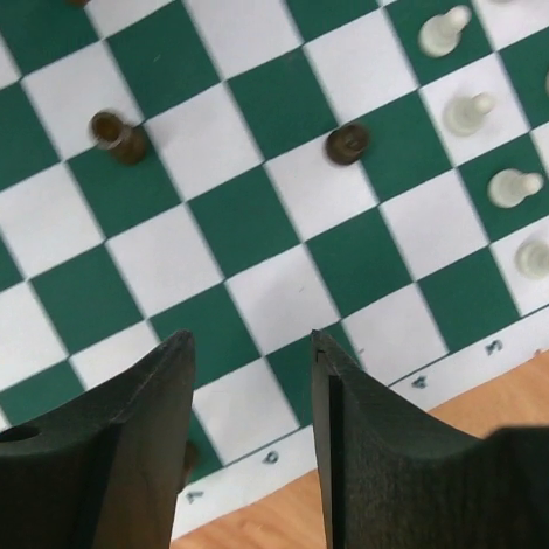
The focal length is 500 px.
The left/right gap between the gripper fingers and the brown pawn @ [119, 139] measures 1.9 inches left.
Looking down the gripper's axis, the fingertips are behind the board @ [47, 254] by 2.4 inches.
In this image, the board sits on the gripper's left.
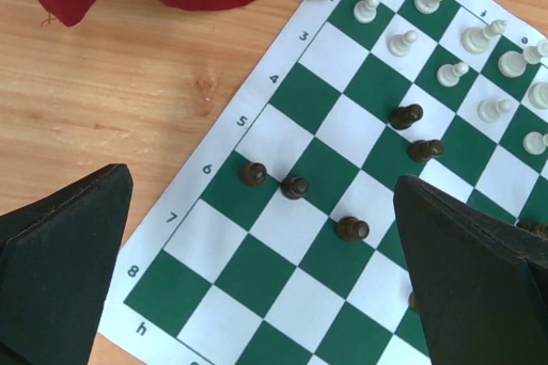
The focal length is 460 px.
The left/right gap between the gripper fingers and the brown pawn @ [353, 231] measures 2.1 inches right.
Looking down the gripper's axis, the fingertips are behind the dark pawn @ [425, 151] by 3.7 inches.
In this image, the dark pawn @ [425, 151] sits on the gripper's right.
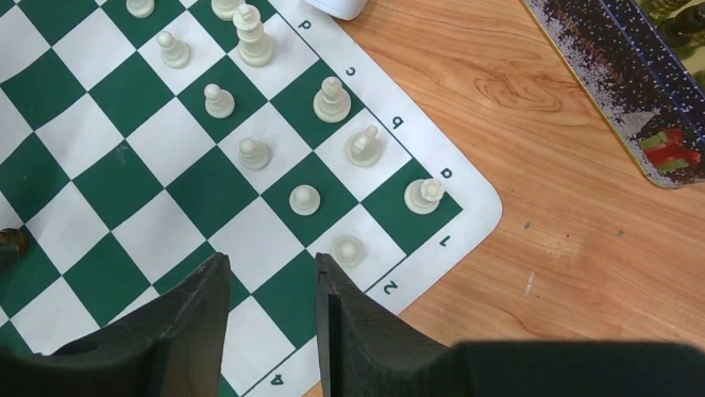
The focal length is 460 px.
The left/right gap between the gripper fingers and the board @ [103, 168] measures 3.8 inches left.
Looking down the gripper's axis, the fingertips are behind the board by 3.8 inches.
